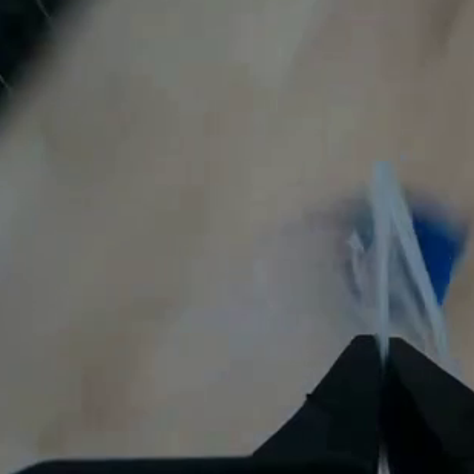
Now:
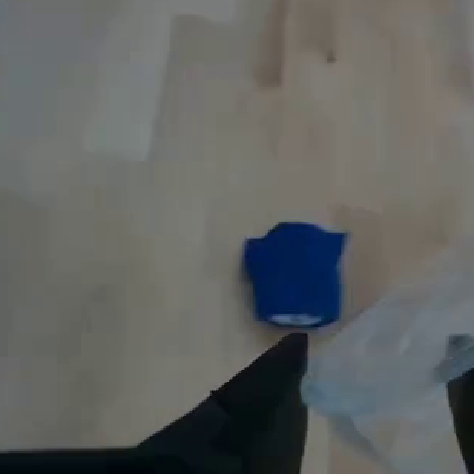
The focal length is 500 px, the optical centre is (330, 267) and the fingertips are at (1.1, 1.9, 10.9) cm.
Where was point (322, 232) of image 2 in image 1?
[443, 222]
